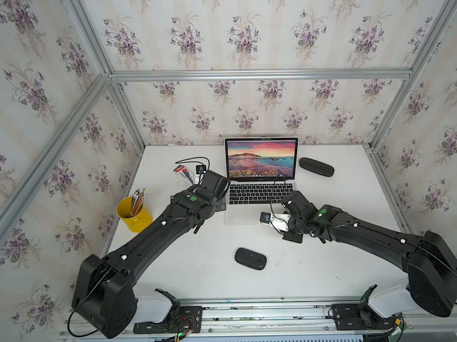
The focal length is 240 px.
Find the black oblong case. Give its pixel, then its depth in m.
(320, 168), 1.103 m
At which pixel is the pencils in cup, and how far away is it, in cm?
(139, 194), 83.7 cm
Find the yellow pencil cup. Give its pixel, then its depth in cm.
(123, 207), 89.4 cm
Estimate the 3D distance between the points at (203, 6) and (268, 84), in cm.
37.2
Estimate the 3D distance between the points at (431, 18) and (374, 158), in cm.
61.3
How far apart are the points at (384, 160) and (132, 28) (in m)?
1.23
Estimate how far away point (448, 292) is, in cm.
43.2
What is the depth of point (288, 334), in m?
0.72
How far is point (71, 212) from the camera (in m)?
0.79
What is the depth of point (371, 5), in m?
0.82
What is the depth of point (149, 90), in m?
1.05
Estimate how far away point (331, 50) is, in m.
0.93
